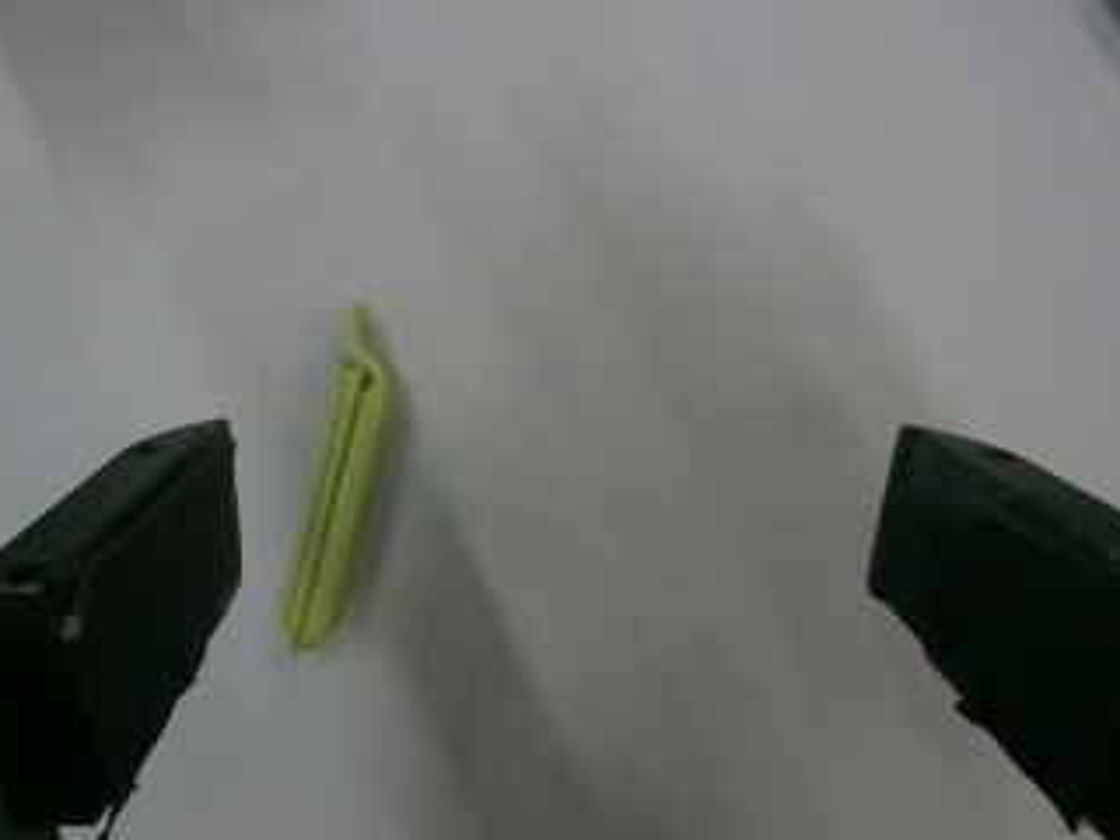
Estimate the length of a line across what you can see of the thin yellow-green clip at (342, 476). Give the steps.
True span ≈ 5.7 cm
Edge pixels: (305, 647), (370, 353)
Apparent span = √((370 - 305)² + (647 - 353)²) = 301 px
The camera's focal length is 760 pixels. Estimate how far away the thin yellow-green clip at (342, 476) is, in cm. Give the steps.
Depth = focal length · true span / apparent span = 760 · 5.7 / 301 = 14.4 cm
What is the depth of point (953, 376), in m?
0.16
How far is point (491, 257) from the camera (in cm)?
16.7
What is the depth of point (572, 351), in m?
0.16
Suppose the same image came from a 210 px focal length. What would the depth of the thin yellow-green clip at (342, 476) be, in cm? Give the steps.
Depth = focal length · true span / apparent span = 210 · 5.7 / 301 = 4.0 cm
